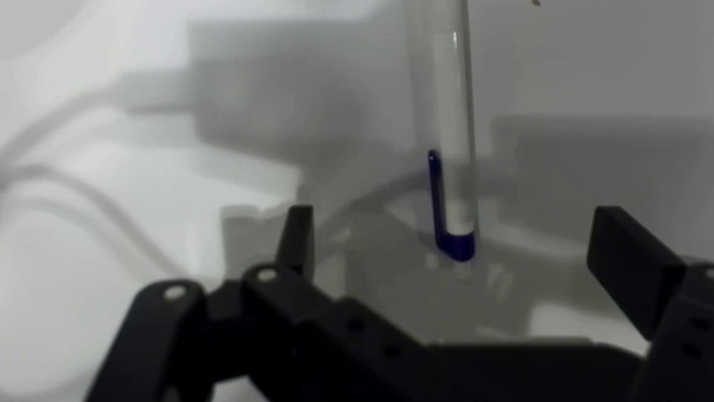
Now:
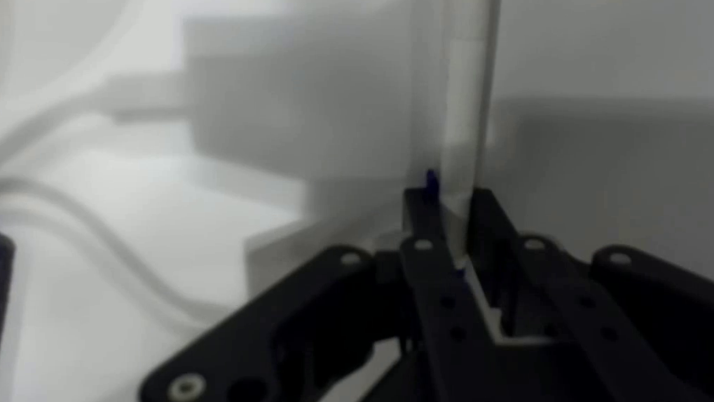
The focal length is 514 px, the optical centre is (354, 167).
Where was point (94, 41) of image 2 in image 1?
[66, 18]
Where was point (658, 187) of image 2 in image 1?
[568, 175]
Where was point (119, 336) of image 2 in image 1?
[80, 290]
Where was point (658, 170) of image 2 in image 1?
[568, 160]
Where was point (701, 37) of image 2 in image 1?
[604, 44]
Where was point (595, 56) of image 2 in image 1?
[513, 56]
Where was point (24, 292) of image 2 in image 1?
out of view
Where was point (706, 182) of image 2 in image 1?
[609, 172]
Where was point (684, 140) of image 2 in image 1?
[590, 134]
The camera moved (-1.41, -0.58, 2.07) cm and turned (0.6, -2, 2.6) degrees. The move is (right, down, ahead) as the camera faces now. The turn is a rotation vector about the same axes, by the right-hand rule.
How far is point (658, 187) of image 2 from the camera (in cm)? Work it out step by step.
Same point in image 1: (568, 175)
Lens distortion: small
Corrected for the turn = (568, 175) rotated by (-0.6, 2, -2.6) degrees = (590, 170)
Parallax in x = 590 - 658 = -68 px
Pixels from centre = 590 - 354 = 236 px
Depth = (focal length · move right - pixels from centre · move ahead) / parallax = (514 · (-1.41) - 236 · 2.07) / (-68) = (-724.74 - 488.52) / (-68) = -1213.26 / (-68) = 17.8 cm
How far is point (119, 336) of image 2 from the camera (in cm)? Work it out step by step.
Same point in image 1: (80, 290)
Lens distortion: small
Corrected for the turn = (80, 290) rotated by (-0.6, 2, -2.6) degrees = (108, 305)
Parallax in y = 305 - 336 = -31 px
Pixels from centre = 305 - 167 = 138 px
Depth = (focal length · move down - pixels from centre · move ahead) / parallax = (514 · (-0.58) - 138 · 2.07) / (-31) = (-298.12 - 285.66) / (-31) = -583.78 / (-31) = 18.8 cm
